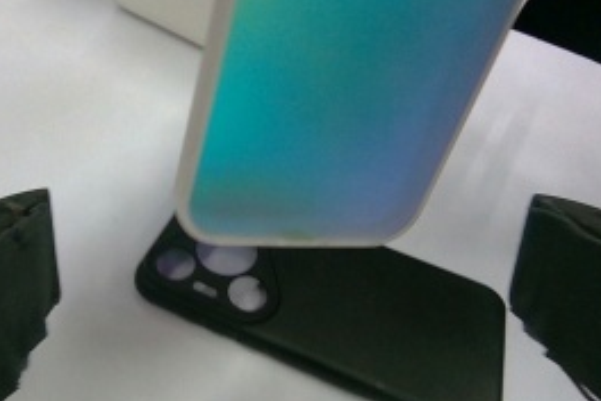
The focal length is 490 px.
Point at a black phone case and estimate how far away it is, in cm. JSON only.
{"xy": [388, 326], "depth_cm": 21.7}
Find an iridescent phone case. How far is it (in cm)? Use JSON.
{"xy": [365, 14], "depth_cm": 11.4}
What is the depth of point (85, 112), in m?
0.300
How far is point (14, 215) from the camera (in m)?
0.079
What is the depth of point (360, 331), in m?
0.213
